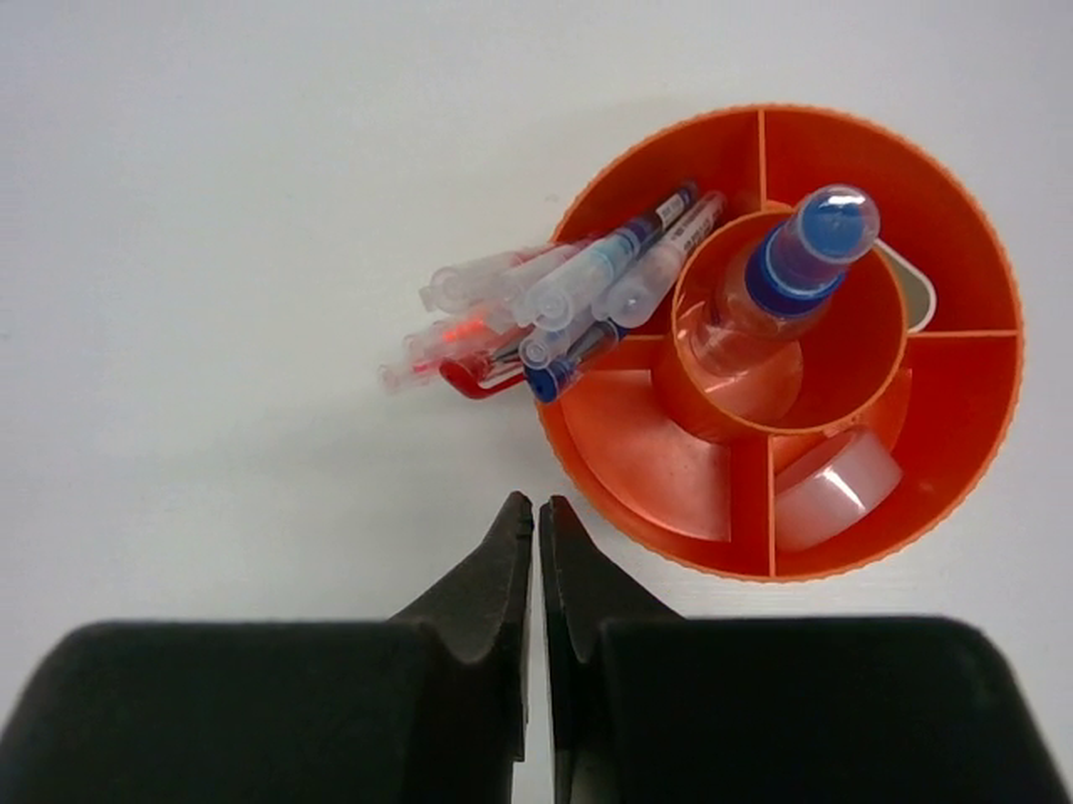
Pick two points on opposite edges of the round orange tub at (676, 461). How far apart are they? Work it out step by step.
Physical size ~ 14.7 cm
Edge pixels: (764, 578), (805, 107)
Apparent size = sqrt((805 - 764)**2 + (578 - 107)**2) = 473 px
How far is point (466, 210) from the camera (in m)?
0.312
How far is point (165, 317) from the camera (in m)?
0.324
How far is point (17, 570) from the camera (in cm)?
32.1
